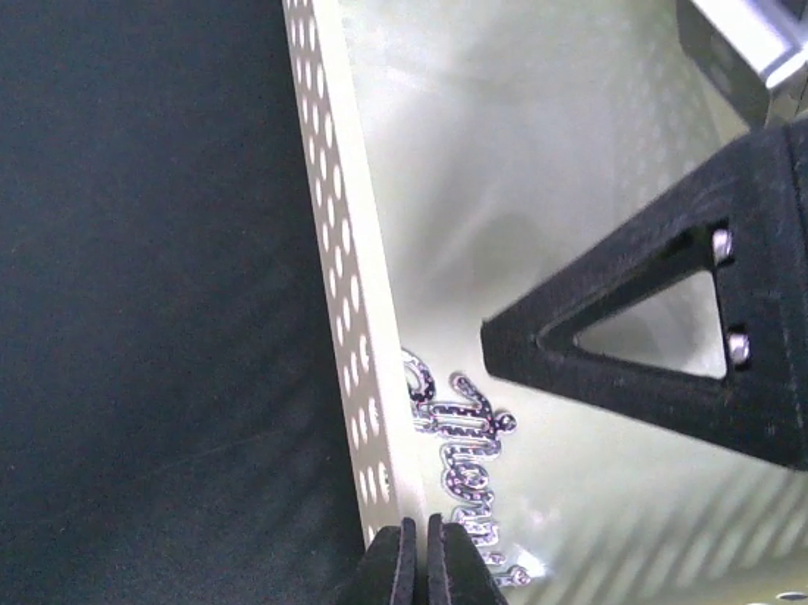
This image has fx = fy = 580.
Input: Relative to the claw's center line in the wrist camera, how far up or down is the pale yellow perforated basket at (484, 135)?
Output: 2.1 inches up
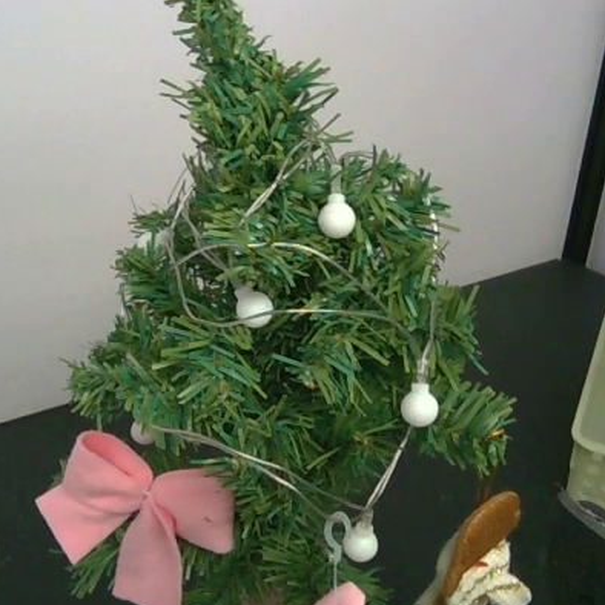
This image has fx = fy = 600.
Input: Relative to the claw's center line in the wrist camera, how far up or down is the white bead at (335, 218)?
Output: 0.1 inches up
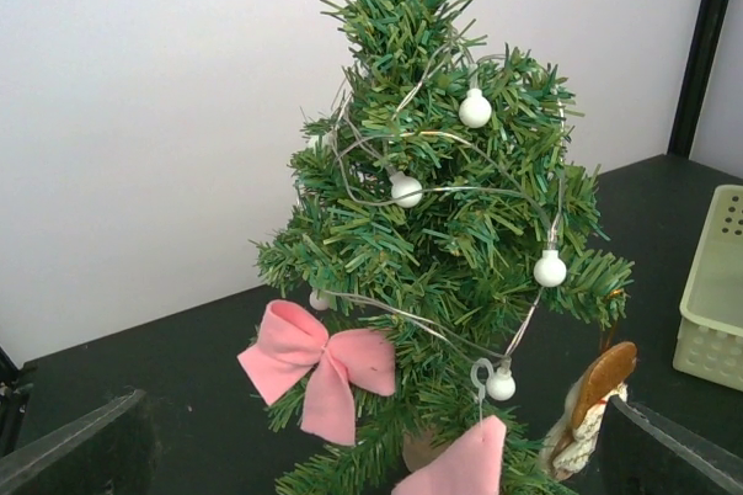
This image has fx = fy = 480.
Input: Relative to the claw's center line in the wrist camera, how far up or down is the white bead at (476, 110)?
Output: 1.4 inches up
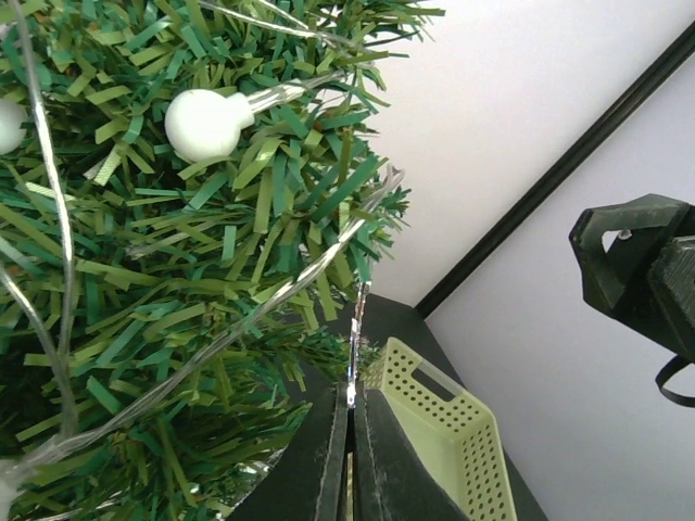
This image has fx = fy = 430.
Input: Relative to the claw's center line in the wrist camera, how far up or down is the white bead at (13, 114)?
Output: 2.4 inches up
